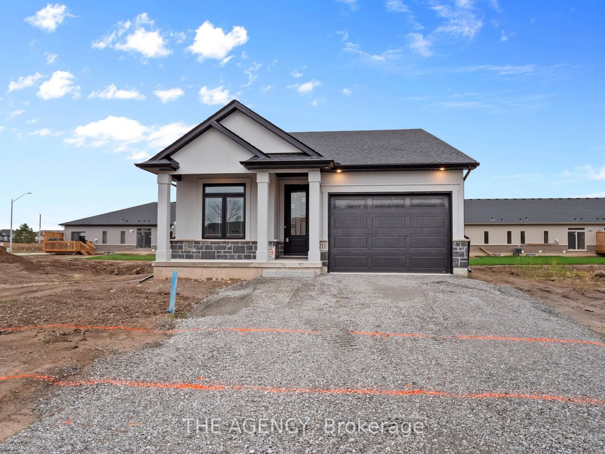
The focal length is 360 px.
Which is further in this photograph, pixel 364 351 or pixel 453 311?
pixel 453 311

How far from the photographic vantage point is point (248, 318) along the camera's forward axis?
21.4ft

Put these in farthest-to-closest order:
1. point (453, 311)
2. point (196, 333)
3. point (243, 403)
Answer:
1. point (453, 311)
2. point (196, 333)
3. point (243, 403)

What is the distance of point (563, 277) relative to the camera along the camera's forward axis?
44.6ft

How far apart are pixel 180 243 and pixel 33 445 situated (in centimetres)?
1003

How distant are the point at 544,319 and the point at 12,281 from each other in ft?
53.5

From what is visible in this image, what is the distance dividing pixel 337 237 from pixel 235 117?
5390 mm

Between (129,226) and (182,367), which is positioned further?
(129,226)

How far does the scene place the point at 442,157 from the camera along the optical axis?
11742mm

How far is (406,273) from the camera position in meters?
11.6

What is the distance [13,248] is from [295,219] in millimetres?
42700

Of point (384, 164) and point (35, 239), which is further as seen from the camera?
point (35, 239)

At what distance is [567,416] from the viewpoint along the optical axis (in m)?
3.12

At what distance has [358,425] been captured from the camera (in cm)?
294

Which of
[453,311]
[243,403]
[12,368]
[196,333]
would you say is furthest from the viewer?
[453,311]

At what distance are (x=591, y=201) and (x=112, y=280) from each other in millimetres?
38890

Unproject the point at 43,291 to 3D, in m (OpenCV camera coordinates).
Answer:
(-6.88, 1.72, 9.58)

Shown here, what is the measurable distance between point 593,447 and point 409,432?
132cm

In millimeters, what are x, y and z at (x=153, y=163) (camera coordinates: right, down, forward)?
(-4662, -1992, 11289)

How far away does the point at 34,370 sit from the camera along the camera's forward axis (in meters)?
4.08

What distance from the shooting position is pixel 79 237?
117 ft

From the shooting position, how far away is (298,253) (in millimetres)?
13047

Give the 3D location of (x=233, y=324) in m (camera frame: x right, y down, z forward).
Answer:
(-1.18, 1.66, 6.14)
